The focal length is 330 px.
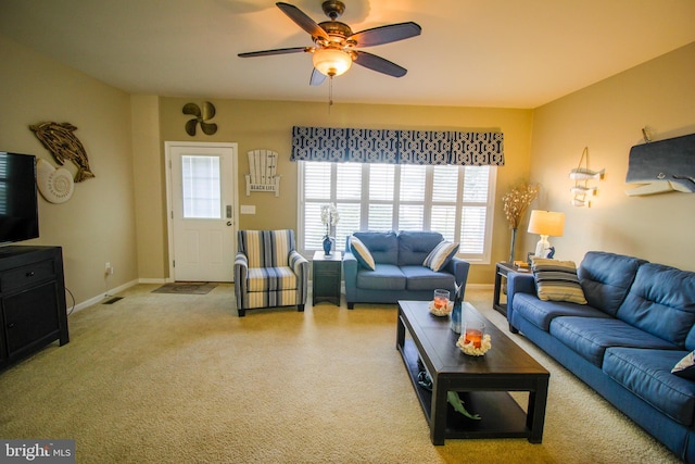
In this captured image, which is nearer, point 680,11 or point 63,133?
point 680,11

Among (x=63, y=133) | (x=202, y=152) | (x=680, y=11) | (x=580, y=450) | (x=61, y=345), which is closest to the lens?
(x=580, y=450)

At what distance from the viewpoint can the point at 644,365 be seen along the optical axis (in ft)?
6.44

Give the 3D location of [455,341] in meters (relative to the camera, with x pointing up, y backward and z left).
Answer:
(-0.74, -2.22, -0.73)

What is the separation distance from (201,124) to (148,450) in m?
4.09

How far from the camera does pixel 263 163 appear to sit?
4.76 metres

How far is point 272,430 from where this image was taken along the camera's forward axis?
1.97 meters

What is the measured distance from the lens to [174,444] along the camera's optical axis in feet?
6.04

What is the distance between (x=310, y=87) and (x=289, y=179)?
4.40 ft

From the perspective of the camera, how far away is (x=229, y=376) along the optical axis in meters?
2.53

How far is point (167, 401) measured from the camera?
7.25 ft

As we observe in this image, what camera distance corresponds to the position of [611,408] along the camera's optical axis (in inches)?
90.0

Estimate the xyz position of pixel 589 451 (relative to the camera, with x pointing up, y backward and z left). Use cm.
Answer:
(-126, -188, -138)

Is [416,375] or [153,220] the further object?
[153,220]

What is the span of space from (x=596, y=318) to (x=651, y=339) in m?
0.38

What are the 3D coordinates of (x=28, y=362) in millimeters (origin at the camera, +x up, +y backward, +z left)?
(-1044, -2625, 2553)

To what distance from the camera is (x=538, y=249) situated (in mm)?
3928

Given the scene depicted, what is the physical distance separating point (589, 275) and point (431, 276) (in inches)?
61.3

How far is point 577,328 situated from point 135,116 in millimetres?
5695

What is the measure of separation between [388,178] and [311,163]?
3.84ft

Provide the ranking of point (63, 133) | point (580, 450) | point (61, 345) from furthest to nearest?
point (63, 133) > point (61, 345) > point (580, 450)

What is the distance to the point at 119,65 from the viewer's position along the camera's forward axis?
3486mm

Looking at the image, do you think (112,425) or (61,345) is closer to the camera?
(112,425)
